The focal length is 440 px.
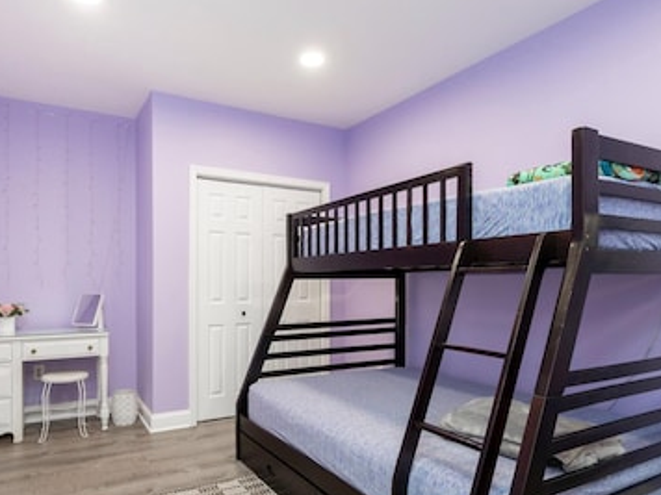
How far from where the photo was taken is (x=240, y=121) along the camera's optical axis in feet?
12.3

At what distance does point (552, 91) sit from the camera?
2.73 meters

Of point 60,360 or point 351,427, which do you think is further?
point 60,360

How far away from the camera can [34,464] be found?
8.15 ft

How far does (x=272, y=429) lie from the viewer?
2344 millimetres

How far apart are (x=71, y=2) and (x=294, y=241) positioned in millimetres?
1818

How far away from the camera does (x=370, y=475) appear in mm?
1618

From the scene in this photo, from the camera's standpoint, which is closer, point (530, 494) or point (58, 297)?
point (530, 494)

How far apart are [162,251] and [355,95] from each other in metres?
1.93

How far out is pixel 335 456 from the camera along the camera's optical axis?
1.81 m

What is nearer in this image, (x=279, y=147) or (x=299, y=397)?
(x=299, y=397)

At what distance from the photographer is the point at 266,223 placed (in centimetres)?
385

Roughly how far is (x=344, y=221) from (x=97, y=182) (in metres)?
2.35

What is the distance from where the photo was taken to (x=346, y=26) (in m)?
2.70

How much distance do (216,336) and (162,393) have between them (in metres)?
0.61

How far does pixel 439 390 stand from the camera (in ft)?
8.56

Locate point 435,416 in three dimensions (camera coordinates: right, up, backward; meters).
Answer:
(0.49, -0.82, -2.10)

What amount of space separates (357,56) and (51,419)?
3570 millimetres

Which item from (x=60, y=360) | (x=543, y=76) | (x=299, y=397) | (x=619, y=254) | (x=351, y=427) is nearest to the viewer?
(x=619, y=254)

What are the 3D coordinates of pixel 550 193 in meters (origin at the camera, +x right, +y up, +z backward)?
(0.75, 0.17, -1.63)

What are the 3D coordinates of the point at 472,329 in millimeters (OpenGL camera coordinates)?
(925, -560, -2998)

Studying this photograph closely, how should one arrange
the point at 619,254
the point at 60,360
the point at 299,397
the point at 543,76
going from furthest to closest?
the point at 60,360 > the point at 543,76 > the point at 299,397 > the point at 619,254

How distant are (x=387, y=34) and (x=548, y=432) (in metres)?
2.37
